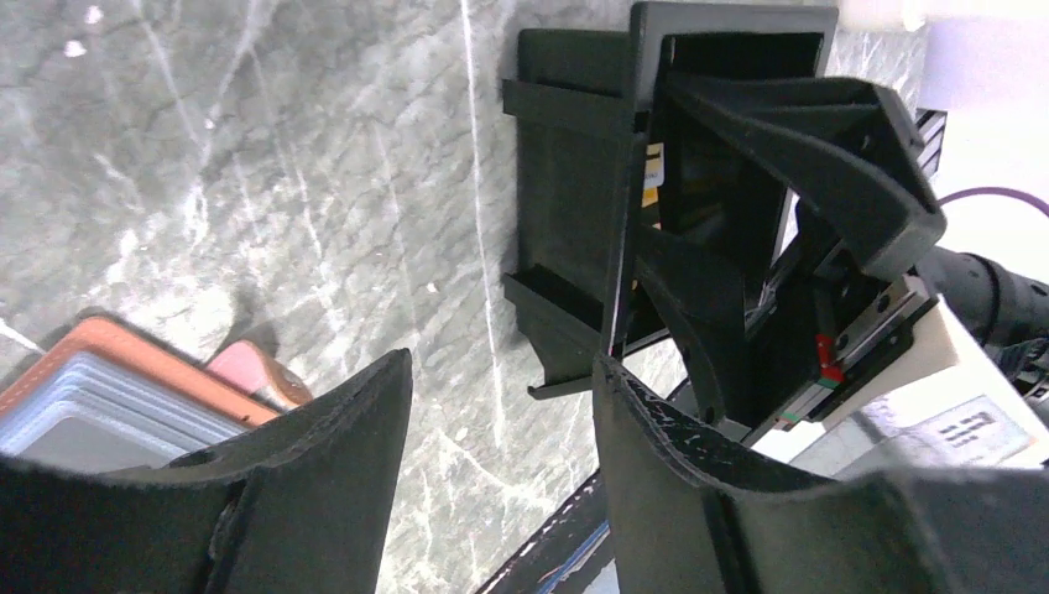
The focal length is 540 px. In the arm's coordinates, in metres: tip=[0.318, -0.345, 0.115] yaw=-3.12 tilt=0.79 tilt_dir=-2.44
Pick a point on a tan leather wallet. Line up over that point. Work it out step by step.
Tan leather wallet: at (99, 337)
Going straight down, the gripper lands at: (362, 262)
Gap right in the image ≈ -0.091 m
Gap up in the image ≈ -0.005 m
Image right, in the arm's axes = (cos(yaw), sin(yaw)) = (cos(-3.12), sin(-3.12)) = (-1.000, -0.022)
Image up, in the arm's axes = (-sin(yaw), cos(yaw)) = (0.022, -1.000)
Move = gap right * image right + gap up * image up = -0.091 * (-1.000, -0.022) + (-0.005) * (0.022, -1.000) = (0.091, 0.007) m
Goal = tip + move = (0.318, -0.345) + (0.091, 0.007) = (0.409, -0.338) m
Length of the move = sqrt(0.091^2 + 0.007^2) = 0.091 m
Already lined up (within 0.02 m)? 0.091 >= 0.02, so no
